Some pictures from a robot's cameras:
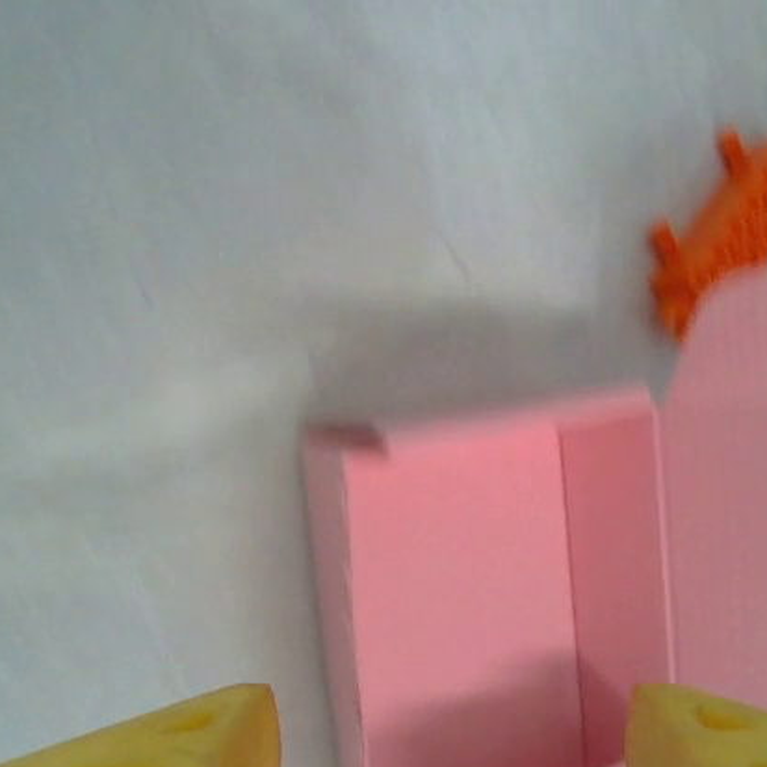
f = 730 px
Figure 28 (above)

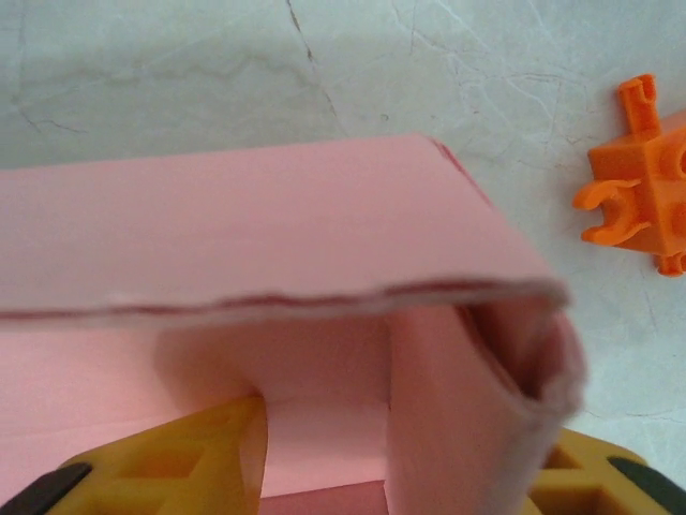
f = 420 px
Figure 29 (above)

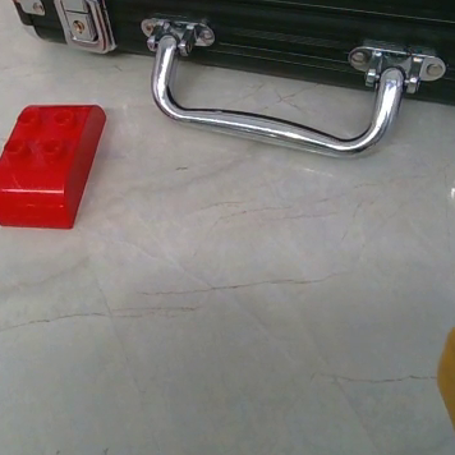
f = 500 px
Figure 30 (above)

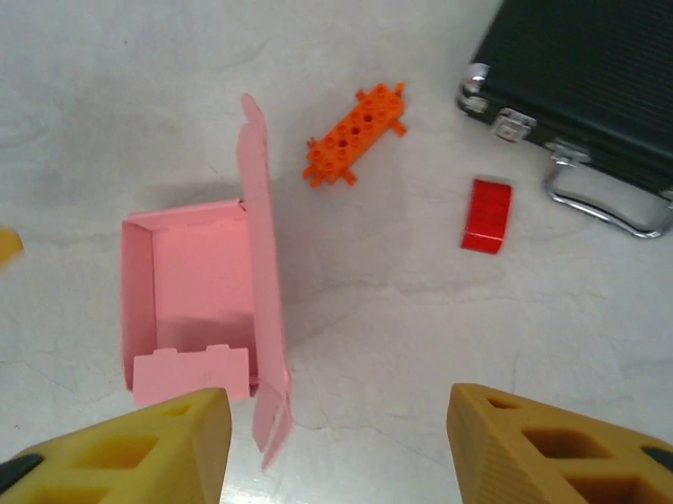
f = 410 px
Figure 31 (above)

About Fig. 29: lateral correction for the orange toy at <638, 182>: Right.
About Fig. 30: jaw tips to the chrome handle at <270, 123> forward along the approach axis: 12.8 cm.
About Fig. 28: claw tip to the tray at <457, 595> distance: 14.8 cm.
